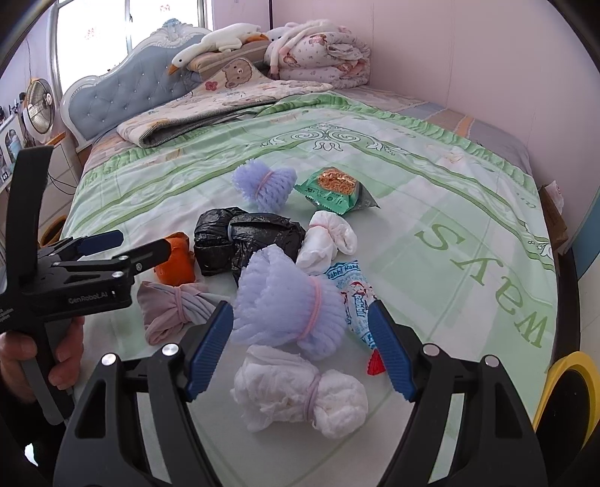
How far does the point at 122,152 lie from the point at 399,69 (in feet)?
5.409

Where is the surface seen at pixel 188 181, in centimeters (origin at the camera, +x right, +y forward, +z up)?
(-19.0, 34.4, 10.3)

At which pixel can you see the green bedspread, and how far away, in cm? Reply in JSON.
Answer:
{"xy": [431, 232], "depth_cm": 24.1}

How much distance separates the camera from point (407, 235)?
0.239m

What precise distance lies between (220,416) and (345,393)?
0.086 m

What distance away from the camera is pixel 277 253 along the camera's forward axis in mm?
144

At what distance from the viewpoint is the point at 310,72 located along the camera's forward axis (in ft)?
3.641

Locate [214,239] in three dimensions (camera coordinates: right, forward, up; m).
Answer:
(-0.079, 0.198, 0.004)

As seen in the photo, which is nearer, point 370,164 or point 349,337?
point 349,337

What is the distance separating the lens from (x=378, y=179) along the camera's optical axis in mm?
331

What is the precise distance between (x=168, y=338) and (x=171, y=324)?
0.017 metres

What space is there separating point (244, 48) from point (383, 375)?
1.794 m

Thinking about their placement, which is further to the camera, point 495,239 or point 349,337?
point 495,239

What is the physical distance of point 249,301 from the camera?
0.134 meters

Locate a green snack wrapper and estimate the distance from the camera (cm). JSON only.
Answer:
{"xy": [333, 191], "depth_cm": 24.5}

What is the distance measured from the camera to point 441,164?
391 millimetres

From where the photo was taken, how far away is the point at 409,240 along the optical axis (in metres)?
0.234

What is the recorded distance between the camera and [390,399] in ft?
0.397

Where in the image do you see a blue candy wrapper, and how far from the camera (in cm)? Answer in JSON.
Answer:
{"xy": [356, 300], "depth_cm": 16.4}

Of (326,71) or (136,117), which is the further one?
(326,71)

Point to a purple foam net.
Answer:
(285,300)
